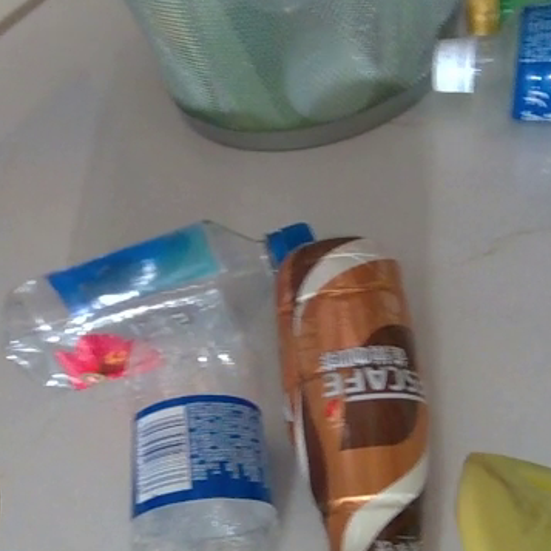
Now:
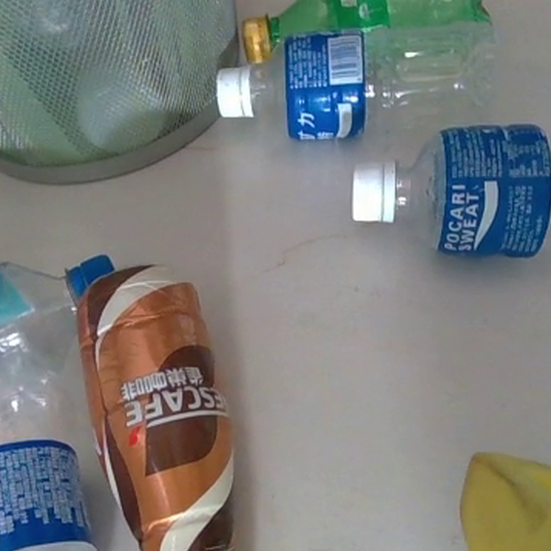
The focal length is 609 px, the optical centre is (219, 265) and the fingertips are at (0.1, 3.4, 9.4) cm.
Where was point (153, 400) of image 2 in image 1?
[355, 374]
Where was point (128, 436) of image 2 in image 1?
[324, 407]
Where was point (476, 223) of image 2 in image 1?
out of view
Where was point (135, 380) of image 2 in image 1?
[336, 352]
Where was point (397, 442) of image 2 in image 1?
out of view
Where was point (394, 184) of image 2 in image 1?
out of view
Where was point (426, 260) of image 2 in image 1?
out of view
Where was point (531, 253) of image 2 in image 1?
out of view
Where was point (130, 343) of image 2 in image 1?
[333, 313]
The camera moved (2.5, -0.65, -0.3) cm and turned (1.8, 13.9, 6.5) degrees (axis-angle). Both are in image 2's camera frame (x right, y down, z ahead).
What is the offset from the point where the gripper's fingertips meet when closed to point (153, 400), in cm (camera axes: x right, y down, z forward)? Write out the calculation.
In image 1: (355, 374)
Lens distortion: small
With the camera's turn undone = (355, 374) rotated by (-1.8, -13.9, -6.5) degrees = (218, 383)
Parallax in x = 218 - 153 = 65 px
Pixels from centre = 218 - 219 = -1 px
Depth = (focal length * move right - pixels from centre * move ahead) / parallax = (609 * 2.5 - (-1) * (-0.3)) / 65 = (1522.5 - 0.3) / 65 = 1522.2 / 65 = 23.4 cm
Right of the camera = (x - centre x) * depth / focal length = (153 - 219) * 23.4 / 609 = -2.5 cm
Down from the camera = (y - centre y) * depth / focal length = (400 - 265) * 23.4 / 609 = 5.2 cm
Offset = (right, down, depth) - fingertips = (-2.5, 5.2, 23.4) - (0.1, 3.4, 9.4) = (-2.6, 1.8, 14.0) cm
Would closing now pinch that exact spot? no
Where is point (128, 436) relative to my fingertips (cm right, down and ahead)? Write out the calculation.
In image 1: (324, 407)
Lens distortion: small
With the camera's turn undone = (324, 407) rotated by (-1.8, -13.9, -6.5) degrees = (192, 421)
Parallax in x = 192 - 128 = 64 px
Pixels from centre = 192 - 219 = -27 px
Depth = (focal length * move right - pixels from centre * move ahead) / parallax = (609 * 2.5 - (-27) * (-0.3)) / 64 = (1522.5 - 8.1) / 64 = 1514.4 / 64 = 23.7 cm
Right of the camera = (x - centre x) * depth / focal length = (128 - 219) * 23.7 / 609 = -3.5 cm
Down from the camera = (y - centre y) * depth / focal length = (436 - 265) * 23.7 / 609 = 6.7 cm
Offset = (right, down, depth) - fingertips = (-3.5, 6.7, 23.7) - (0.1, 3.4, 9.4) = (-3.6, 3.3, 14.3) cm
Would closing now pinch that exact spot? no
